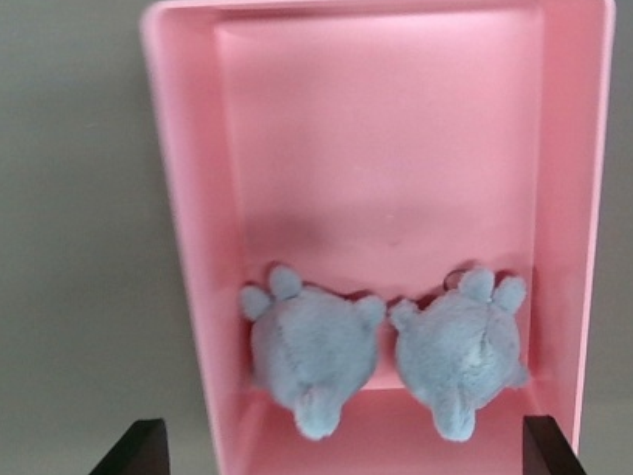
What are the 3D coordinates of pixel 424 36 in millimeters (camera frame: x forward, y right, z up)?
(392, 72, 135)

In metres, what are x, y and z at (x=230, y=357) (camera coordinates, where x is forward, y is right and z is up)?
(0.441, -0.060, -0.085)

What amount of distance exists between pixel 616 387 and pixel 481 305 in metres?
0.163

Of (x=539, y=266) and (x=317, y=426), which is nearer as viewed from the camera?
(x=317, y=426)

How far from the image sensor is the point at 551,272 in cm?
40.6

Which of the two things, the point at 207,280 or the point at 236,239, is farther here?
the point at 236,239

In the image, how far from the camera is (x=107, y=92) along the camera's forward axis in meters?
0.428

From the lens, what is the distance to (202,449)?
1.764 feet

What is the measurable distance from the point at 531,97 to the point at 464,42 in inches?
2.39

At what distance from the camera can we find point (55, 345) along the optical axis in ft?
1.672

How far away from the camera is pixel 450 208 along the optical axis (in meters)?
0.437

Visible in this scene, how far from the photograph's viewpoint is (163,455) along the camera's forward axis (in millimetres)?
154

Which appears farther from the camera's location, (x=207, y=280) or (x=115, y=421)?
(x=115, y=421)

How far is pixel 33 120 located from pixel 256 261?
186mm

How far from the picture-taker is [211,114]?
1.317 ft

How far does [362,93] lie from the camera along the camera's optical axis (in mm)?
411

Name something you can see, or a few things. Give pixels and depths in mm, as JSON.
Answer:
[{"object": "pink bin", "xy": [568, 207], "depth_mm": 365}, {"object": "plush toys", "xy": [456, 354], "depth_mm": 409}]

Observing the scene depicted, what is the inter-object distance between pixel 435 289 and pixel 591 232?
0.508ft
